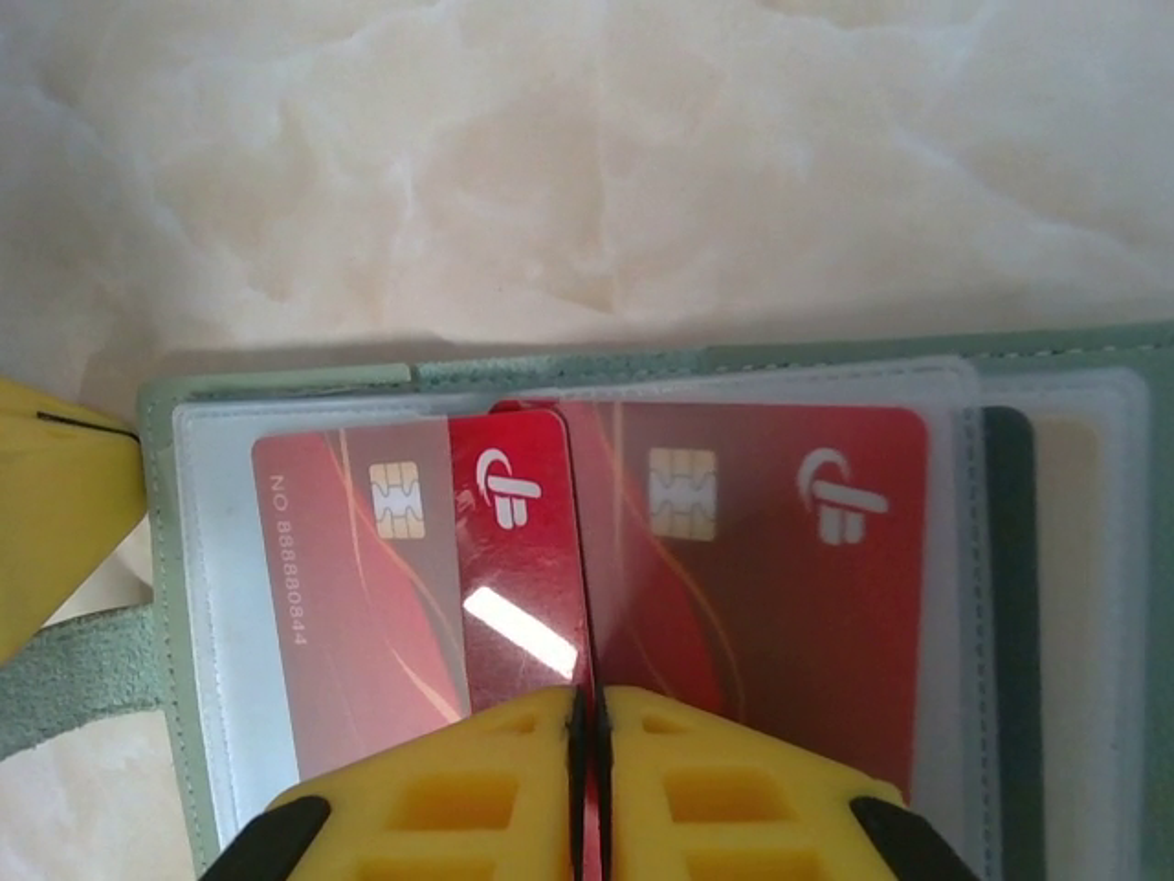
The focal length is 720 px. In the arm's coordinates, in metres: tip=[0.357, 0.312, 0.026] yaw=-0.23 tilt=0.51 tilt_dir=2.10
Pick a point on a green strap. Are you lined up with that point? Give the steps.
Green strap: pixel (87, 669)
Going straight down, the gripper lands at: (626, 678)
Offset right in the image ≈ -0.106 m
Offset up in the image ≈ -0.012 m
Image right, in the arm's axes = (cos(yaw), sin(yaw)) = (cos(-0.23), sin(-0.23)) = (0.974, -0.228)
Image up, in the arm's axes = (-sin(yaw), cos(yaw)) = (0.228, 0.974)
Move = offset right * image right + offset up * image up = -0.106 * (0.974, -0.228) + (-0.012) * (0.228, 0.974) = (-0.106, 0.012) m
Goal = tip + move = (0.357, 0.312) + (-0.106, 0.012) = (0.251, 0.324) m
Distance to move = sqrt((-0.106)^2 + 0.012^2) = 0.107 m
Lined up (within 0.02 m)? 0.107 >= 0.02, so no
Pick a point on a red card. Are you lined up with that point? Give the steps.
Red card: pixel (756, 533)
Going straight down, the gripper lands at: (626, 678)
Offset right in the image ≈ 0.021 m
Offset up in the image ≈ 0.025 m
Image right, in the arm's axes = (cos(yaw), sin(yaw)) = (cos(-0.23), sin(-0.23)) = (0.974, -0.228)
Image up, in the arm's axes = (-sin(yaw), cos(yaw)) = (0.228, 0.974)
Move = offset right * image right + offset up * image up = 0.021 * (0.974, -0.228) + 0.025 * (0.228, 0.974) = (0.026, 0.020) m
Goal = tip + move = (0.357, 0.312) + (0.026, 0.020) = (0.383, 0.332) m
Distance to move = sqrt(0.026^2 + 0.020^2) = 0.033 m
Lined up (within 0.02 m)? 0.033 >= 0.02, so no
